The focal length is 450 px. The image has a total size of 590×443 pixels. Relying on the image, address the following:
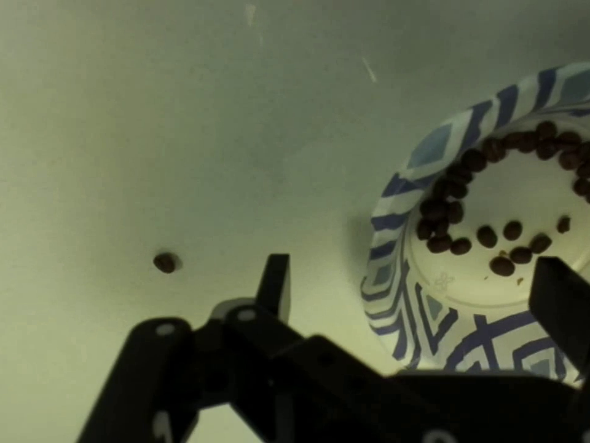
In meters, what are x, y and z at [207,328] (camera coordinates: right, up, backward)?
(-0.023, -0.028, -0.119)

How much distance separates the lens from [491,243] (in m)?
0.207

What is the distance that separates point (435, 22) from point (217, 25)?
0.080 metres

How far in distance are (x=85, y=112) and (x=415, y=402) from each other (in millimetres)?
161

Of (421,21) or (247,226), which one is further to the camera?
(247,226)

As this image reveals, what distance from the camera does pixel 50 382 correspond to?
0.244 meters

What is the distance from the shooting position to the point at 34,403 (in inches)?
9.88

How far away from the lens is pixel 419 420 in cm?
7.1

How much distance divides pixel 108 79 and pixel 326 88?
8.1cm

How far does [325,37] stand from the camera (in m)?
0.167

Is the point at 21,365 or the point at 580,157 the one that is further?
the point at 21,365

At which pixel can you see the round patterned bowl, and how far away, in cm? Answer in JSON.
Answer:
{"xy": [519, 194], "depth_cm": 19.9}

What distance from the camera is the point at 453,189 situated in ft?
0.640

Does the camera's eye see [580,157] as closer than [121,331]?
Yes

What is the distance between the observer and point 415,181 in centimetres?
15.6

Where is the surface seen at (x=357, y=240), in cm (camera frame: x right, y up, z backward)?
(2.9, -0.9, -20.8)

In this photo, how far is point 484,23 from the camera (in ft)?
0.541

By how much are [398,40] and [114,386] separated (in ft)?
0.480
